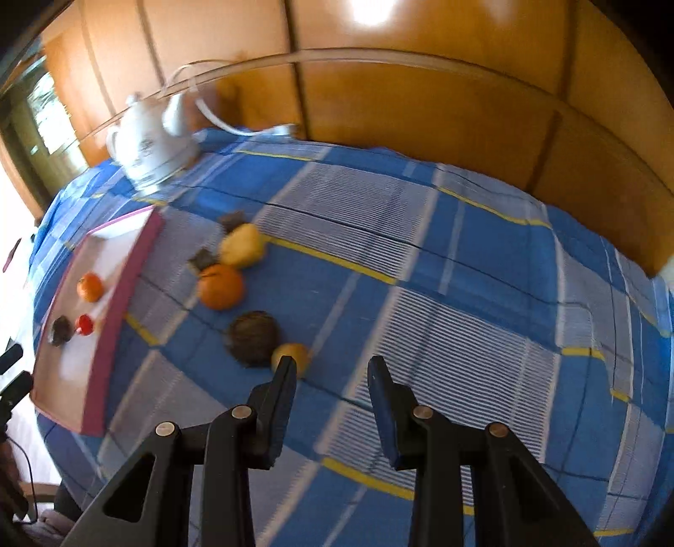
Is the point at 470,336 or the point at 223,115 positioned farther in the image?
the point at 223,115

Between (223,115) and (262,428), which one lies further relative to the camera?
(223,115)

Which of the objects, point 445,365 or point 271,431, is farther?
point 445,365

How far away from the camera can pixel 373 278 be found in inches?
9.02

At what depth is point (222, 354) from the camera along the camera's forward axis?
200 millimetres

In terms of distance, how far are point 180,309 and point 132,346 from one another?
7.0cm

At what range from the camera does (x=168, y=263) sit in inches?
10.24

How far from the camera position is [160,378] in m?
0.187

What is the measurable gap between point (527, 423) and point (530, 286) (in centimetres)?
13.7

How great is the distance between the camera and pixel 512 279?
214 mm

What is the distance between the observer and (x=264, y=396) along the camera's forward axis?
0.087m

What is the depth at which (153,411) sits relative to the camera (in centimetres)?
17.0

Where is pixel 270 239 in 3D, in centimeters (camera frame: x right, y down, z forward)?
(-6.5, -5.8, 26.6)

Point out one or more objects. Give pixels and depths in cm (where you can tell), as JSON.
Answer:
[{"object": "small yellow fruit", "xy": [301, 355]}, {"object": "dark round fruit", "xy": [252, 342], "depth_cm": 18.3}, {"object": "blue checked tablecloth", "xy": [464, 295], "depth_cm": 21.1}]

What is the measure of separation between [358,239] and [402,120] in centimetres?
22.7

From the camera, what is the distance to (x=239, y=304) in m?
0.226

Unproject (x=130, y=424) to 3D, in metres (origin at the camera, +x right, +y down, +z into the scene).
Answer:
(-0.184, 0.121, 0.161)

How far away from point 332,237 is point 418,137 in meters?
0.230
